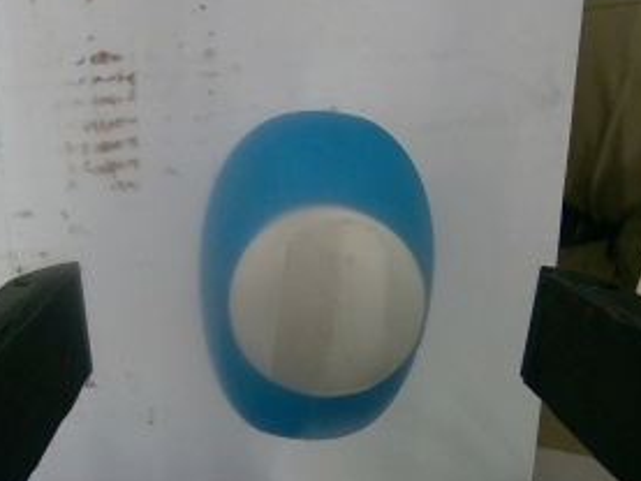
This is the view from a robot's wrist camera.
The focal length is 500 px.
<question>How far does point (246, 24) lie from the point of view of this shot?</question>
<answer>25.1 centimeters.</answer>
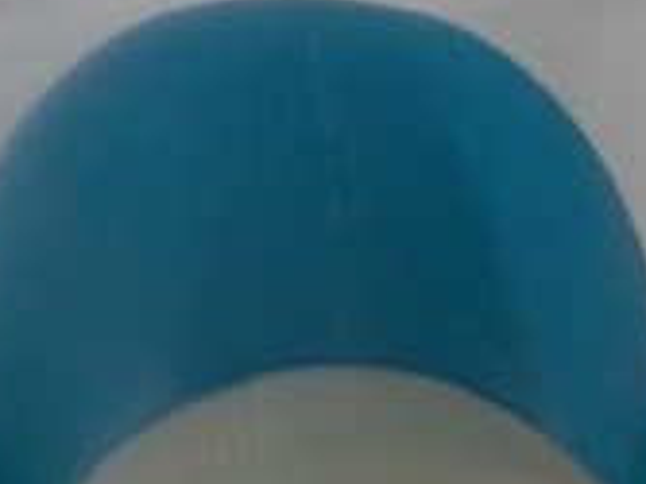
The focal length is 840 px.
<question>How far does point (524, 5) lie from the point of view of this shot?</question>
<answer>21.4 centimeters.</answer>
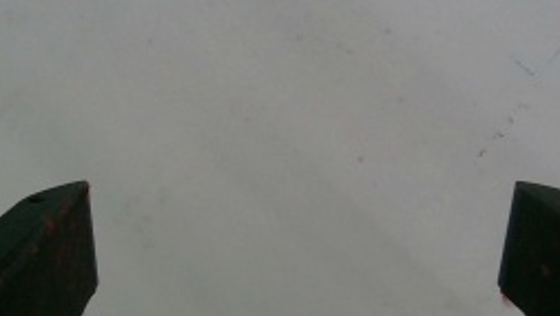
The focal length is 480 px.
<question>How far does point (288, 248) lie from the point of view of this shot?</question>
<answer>22.0 centimeters.</answer>
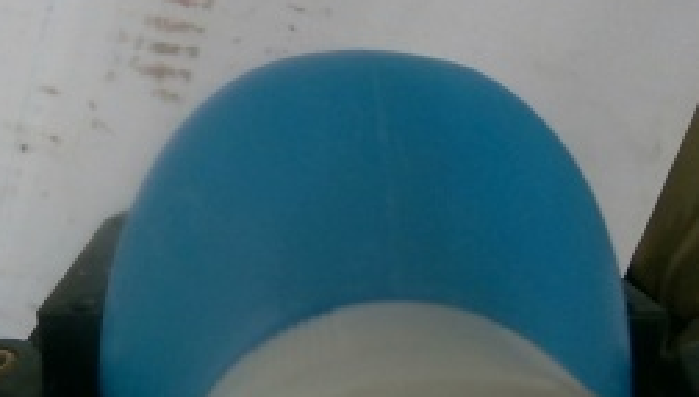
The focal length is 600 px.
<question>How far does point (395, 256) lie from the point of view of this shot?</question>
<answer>7.9 centimeters.</answer>
